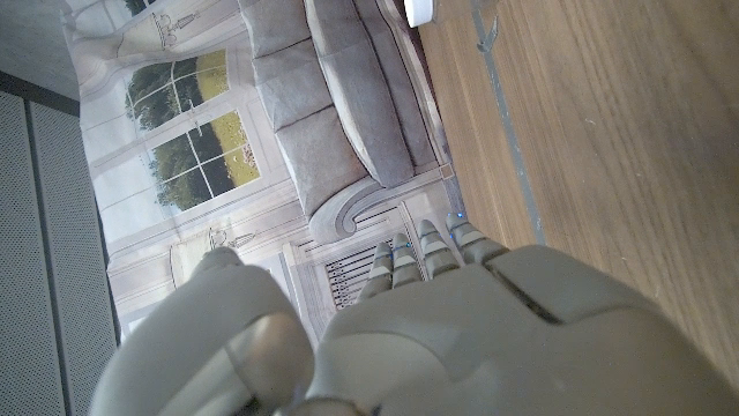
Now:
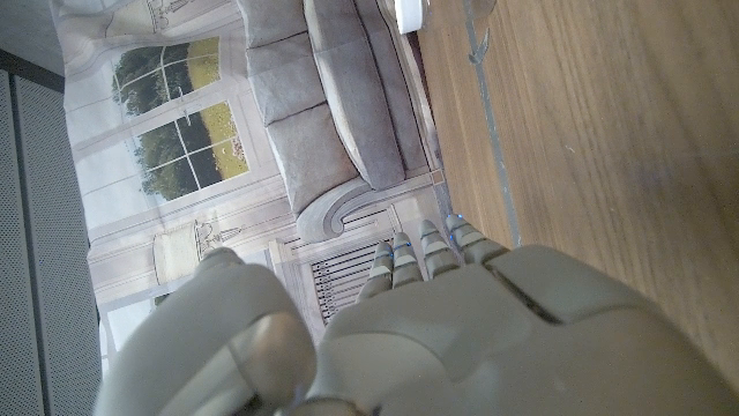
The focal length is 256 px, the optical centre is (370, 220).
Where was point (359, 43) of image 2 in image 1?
[362, 45]
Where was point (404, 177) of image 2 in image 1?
[413, 173]
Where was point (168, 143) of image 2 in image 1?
[181, 155]
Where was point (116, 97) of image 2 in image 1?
[129, 114]
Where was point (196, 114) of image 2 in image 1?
[207, 125]
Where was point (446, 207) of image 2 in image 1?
[456, 200]
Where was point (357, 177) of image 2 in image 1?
[366, 176]
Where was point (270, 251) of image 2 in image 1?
[284, 254]
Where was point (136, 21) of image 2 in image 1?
[146, 40]
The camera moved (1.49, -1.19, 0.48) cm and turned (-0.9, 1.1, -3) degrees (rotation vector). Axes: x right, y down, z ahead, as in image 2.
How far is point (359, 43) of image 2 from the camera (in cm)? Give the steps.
Same point in image 1: (362, 45)
Lens distortion: small, but non-square pixels can throw off triangulation
Depth ~ 54.3 cm
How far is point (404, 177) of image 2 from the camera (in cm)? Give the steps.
Same point in image 1: (413, 173)
Lens distortion: small
Without the rotation = (413, 173) rotated by (0.9, -1.1, 3) degrees = (411, 171)
Disparity in x = 411 - 404 = 7 px, too small to triangulate
Depth ~ 53.5 cm
